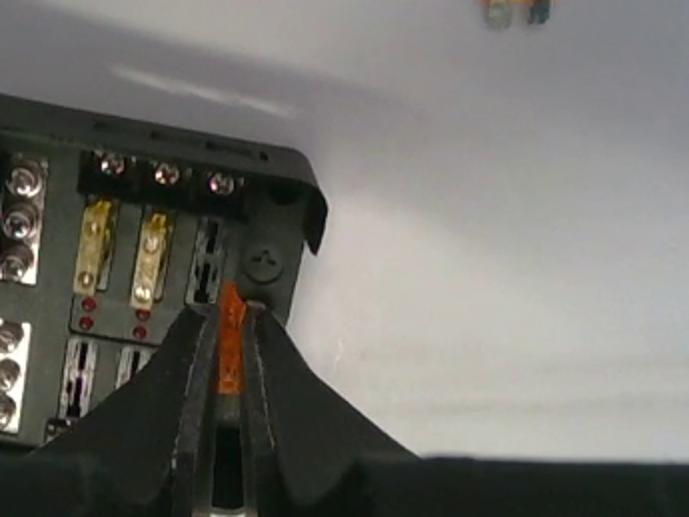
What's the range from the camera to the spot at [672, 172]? That's 206mm.
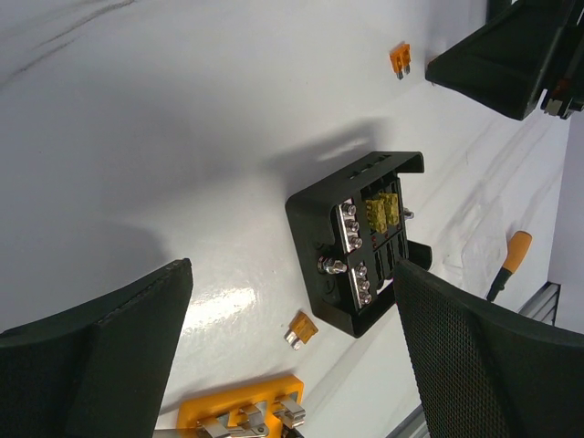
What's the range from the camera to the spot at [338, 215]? That's 188mm.
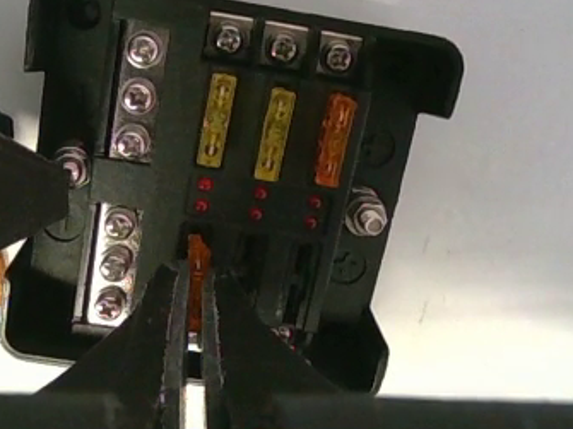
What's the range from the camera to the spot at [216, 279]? That's 129mm.
